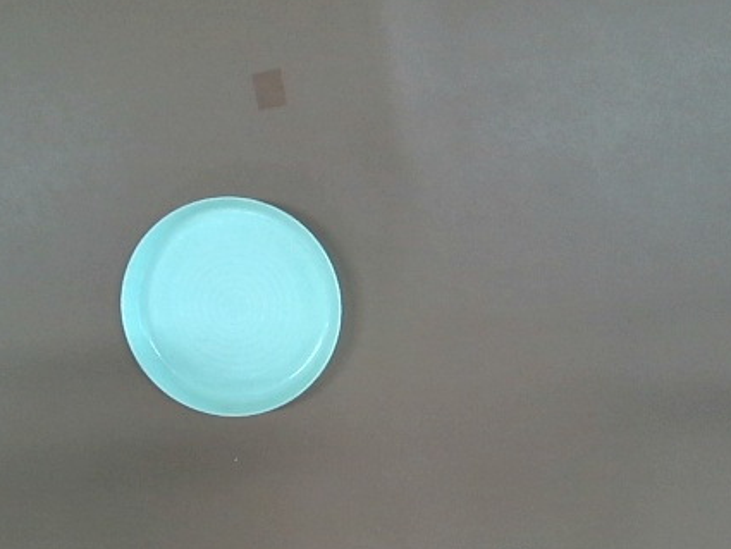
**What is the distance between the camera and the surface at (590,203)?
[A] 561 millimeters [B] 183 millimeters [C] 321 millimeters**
A

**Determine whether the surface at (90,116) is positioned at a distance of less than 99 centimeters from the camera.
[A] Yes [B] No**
A

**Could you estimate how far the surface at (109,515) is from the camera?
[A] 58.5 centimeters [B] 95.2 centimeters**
A

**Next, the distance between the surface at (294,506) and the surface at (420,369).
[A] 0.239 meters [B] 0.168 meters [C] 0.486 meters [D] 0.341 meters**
B

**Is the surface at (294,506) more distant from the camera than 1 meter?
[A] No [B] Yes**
A

